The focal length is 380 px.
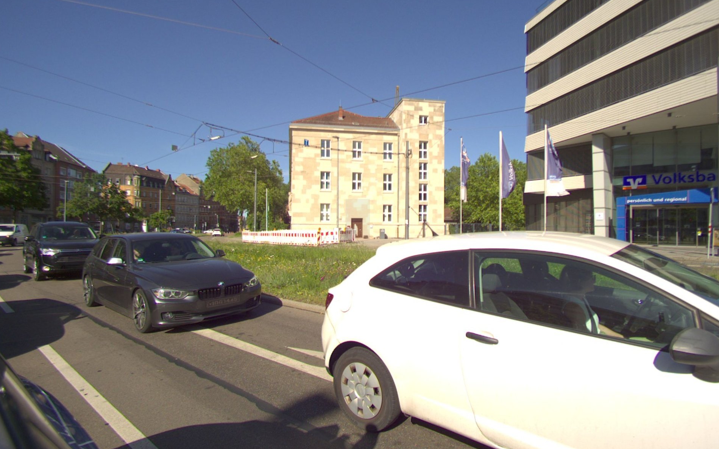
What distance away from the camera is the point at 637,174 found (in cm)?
2859

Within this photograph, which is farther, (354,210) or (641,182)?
(354,210)

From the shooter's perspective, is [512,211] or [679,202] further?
[512,211]

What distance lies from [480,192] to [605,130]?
39.3 m

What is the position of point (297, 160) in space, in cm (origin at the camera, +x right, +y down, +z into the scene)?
(-681, -686, 4155)

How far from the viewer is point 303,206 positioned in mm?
41581

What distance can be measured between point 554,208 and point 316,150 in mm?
24780

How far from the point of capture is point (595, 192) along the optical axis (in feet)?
94.6

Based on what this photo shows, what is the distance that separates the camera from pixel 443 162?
43118 mm

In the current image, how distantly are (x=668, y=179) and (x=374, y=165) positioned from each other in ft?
85.6

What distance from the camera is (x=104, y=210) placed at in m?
69.8

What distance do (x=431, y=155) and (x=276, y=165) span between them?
116 ft

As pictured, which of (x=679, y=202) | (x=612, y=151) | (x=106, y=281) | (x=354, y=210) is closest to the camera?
(x=106, y=281)

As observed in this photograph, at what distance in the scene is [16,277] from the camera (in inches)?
464

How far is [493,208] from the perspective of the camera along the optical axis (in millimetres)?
65992

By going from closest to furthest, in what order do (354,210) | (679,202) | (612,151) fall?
(679,202), (612,151), (354,210)

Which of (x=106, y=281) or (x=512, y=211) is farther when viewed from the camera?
(x=512, y=211)

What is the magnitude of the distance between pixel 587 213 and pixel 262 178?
5145cm

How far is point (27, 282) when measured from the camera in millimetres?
10662

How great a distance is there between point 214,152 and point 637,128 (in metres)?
61.3

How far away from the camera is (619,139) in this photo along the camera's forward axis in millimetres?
29575

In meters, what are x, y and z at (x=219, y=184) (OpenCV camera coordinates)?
(-23.17, -6.41, 62.02)

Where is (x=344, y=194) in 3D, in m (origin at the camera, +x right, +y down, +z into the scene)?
(-1.70, -3.23, 42.47)
